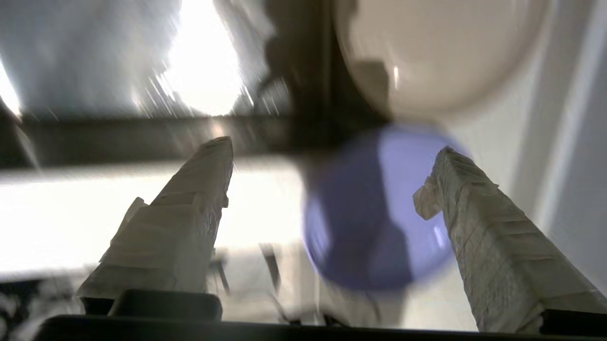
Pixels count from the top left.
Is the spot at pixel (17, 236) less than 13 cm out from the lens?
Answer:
no
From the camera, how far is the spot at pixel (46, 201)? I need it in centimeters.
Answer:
27
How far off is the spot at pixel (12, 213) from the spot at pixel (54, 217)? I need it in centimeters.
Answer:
3
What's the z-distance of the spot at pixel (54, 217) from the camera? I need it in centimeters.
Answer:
27
